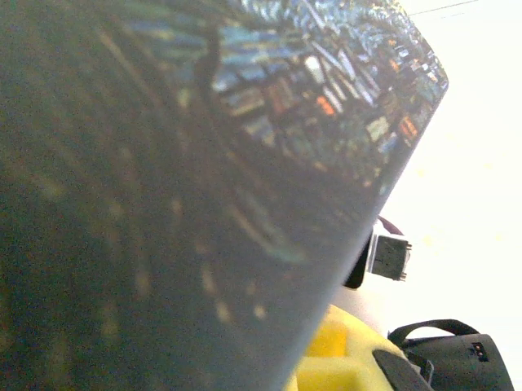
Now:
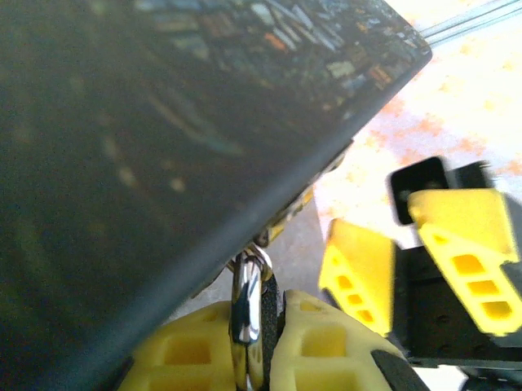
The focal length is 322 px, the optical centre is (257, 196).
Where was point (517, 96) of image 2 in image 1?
[509, 93]
